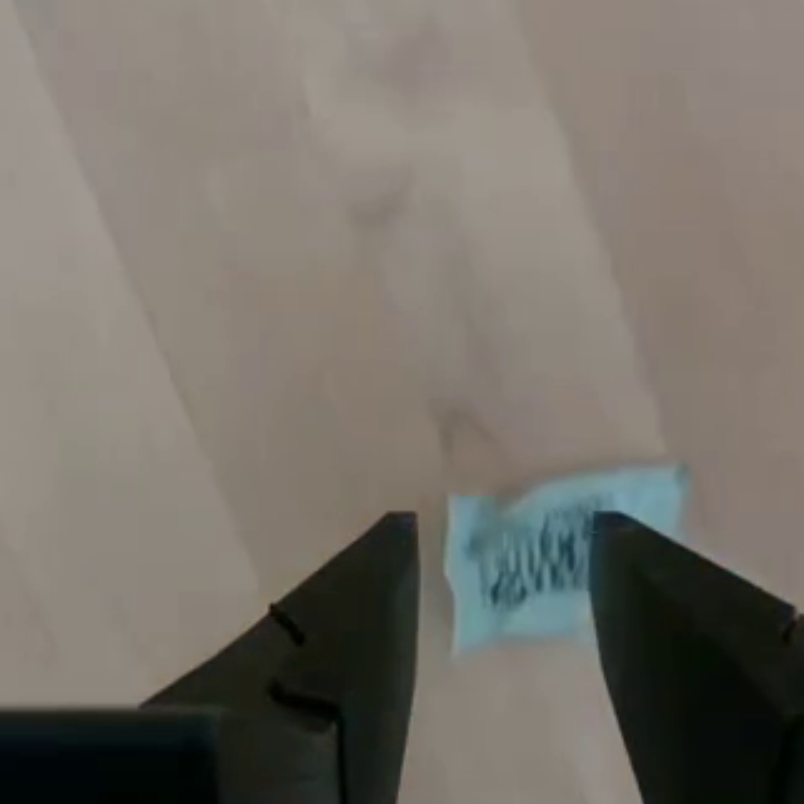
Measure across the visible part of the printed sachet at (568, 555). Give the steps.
Actual size ≈ 3.6 cm
Endpoints: (559, 478), (578, 637)
Size in pixels = sqrt((578 - 559)^2 + (637 - 478)^2) = 160 px
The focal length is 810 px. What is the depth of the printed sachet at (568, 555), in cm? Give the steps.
Distance = focal length * actual size / size in pixels = 810 * 3.6 / 160 = 18.2 cm
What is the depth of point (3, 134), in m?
0.160
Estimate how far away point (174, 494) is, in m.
0.169
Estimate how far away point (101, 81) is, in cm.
16.1
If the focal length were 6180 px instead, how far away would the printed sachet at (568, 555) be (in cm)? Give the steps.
Distance = focal length * actual size / size in pixels = 6180 * 3.6 / 160 = 139.1 cm
